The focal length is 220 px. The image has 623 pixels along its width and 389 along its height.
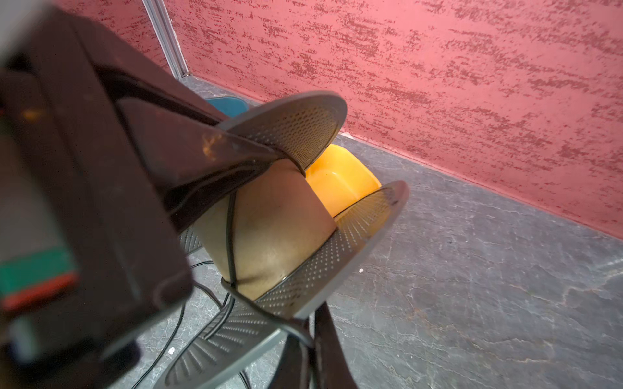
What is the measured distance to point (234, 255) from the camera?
0.131 meters

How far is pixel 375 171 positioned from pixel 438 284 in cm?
23.1

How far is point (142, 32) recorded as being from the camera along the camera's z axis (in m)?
0.581

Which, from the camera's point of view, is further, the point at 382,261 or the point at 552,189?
the point at 552,189

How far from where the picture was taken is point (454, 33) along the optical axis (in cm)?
34.3

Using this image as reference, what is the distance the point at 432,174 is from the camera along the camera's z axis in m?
0.485

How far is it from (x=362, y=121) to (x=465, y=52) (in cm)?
21.9

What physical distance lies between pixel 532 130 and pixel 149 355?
0.675m

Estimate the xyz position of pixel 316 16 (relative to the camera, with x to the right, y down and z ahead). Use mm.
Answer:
(17, -310, 419)

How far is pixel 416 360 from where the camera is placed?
0.967ft

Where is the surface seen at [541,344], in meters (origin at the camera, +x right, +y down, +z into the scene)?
(0.333, 0.208, 0.312)

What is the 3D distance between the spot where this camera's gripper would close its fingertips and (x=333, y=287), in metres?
0.025

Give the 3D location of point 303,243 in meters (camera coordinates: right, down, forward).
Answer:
(-0.002, 0.031, 0.131)

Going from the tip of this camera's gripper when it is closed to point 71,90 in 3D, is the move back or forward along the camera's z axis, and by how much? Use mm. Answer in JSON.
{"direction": "back", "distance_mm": 52}

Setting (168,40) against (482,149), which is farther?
(168,40)

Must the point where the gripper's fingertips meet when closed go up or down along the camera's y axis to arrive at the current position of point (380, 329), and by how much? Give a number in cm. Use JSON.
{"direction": "down", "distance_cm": 13.8}

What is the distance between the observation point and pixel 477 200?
0.450m

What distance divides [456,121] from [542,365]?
1.227ft

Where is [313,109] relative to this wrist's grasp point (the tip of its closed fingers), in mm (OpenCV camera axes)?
(4, -91, 26)

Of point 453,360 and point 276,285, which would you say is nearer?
point 276,285

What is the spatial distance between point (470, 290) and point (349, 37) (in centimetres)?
46.4

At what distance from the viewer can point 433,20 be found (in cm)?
34.4

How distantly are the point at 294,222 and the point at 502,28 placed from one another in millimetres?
415

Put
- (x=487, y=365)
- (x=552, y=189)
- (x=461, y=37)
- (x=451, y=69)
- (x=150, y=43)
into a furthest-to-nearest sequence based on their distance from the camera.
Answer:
(x=150, y=43)
(x=552, y=189)
(x=451, y=69)
(x=461, y=37)
(x=487, y=365)

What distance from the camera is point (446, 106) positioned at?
16.51 inches

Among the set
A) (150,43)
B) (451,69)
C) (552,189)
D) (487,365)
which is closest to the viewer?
(487,365)

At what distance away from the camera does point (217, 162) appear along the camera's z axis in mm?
66
